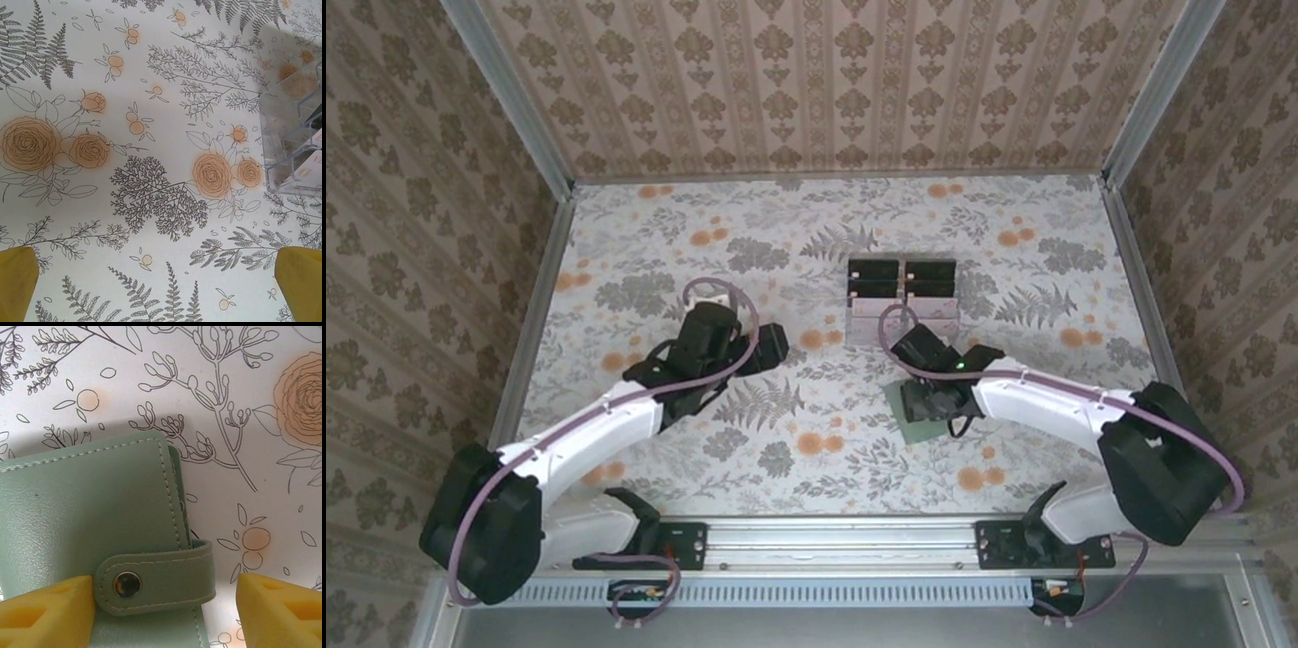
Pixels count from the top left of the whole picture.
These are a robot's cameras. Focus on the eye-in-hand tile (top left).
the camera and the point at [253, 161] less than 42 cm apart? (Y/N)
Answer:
Y.
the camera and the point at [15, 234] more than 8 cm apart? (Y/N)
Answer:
Y.
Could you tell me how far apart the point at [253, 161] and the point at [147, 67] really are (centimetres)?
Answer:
13.3 cm.
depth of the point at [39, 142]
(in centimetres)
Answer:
18.2 cm.
